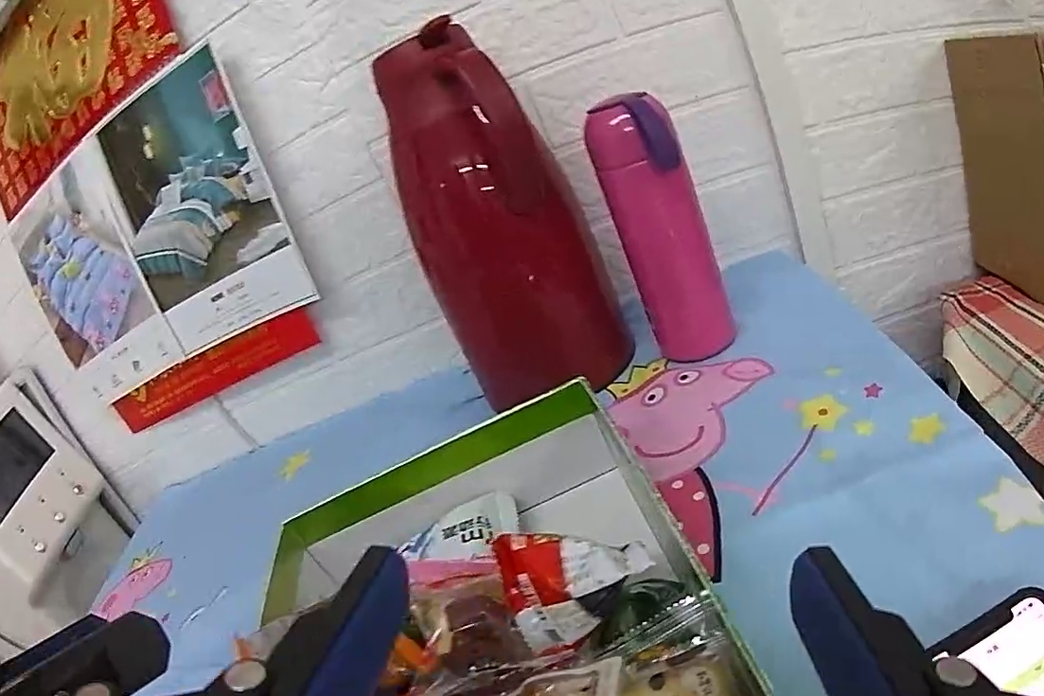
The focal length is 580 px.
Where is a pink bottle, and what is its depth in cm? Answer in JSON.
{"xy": [629, 133], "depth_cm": 34.8}
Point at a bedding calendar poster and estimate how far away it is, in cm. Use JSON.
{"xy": [156, 243], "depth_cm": 45.9}
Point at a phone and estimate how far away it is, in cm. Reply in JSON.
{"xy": [1024, 645], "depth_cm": 16.7}
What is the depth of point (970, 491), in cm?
24.3
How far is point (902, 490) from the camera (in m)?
0.264
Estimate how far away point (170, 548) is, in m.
0.505
